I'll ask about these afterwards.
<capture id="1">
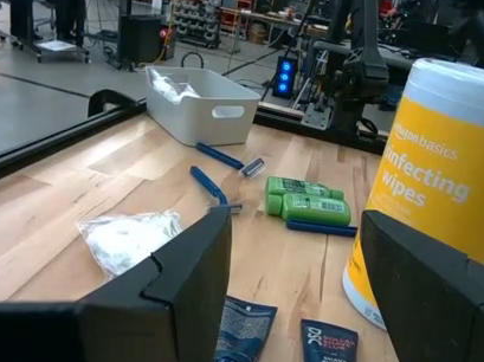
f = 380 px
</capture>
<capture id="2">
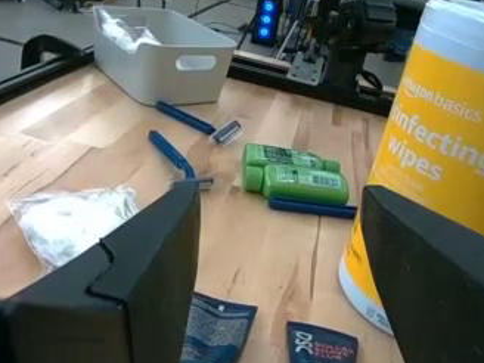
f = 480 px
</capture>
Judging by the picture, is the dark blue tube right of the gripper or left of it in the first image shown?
Right
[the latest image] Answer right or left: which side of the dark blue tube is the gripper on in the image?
Left
